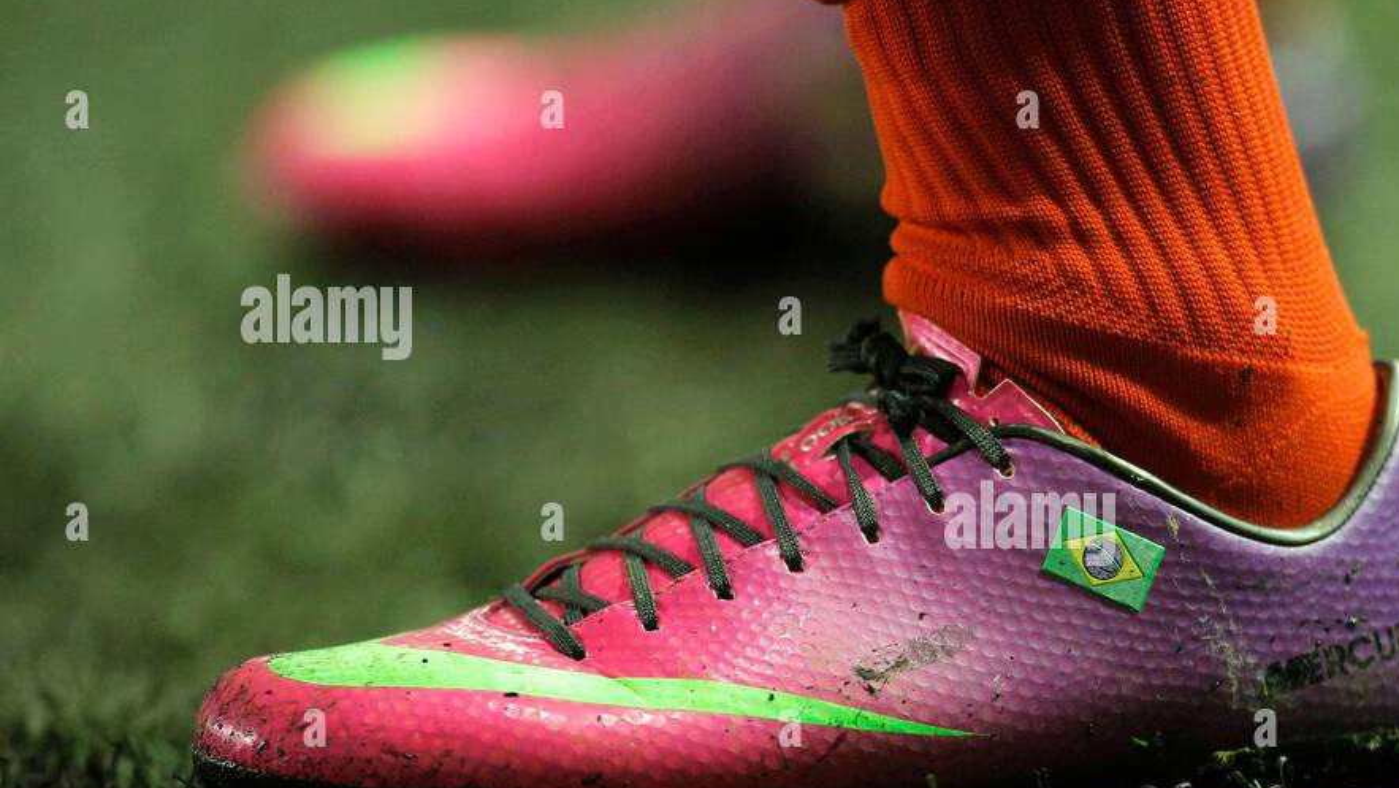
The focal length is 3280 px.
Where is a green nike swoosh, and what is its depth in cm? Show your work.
Position in the image: (579, 684)
Endpoints: (276, 660), (968, 733)
Apparent size = sqrt((968 - 276)^2 + (733 - 660)^2) = 696 px
Physical size ≈ 15.1 cm
Depth = focal length * physical size / apparent size = 3280 * 15.1 / 696 = 71.2 cm
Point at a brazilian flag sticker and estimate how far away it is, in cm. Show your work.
Position in the image: (1103, 558)
Endpoints: (1057, 538), (1152, 581)
Apparent size = sqrt((1152 - 1057)^2 + (581 - 538)^2) = 104 px
Physical size ≈ 2.3 cm
Depth = focal length * physical size / apparent size = 3280 * 2.3 / 104 = 72.5 cm
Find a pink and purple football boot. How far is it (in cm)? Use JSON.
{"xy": [884, 623], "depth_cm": 72.0}
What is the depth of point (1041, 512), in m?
0.72
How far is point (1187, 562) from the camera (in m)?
0.73
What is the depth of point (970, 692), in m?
0.72
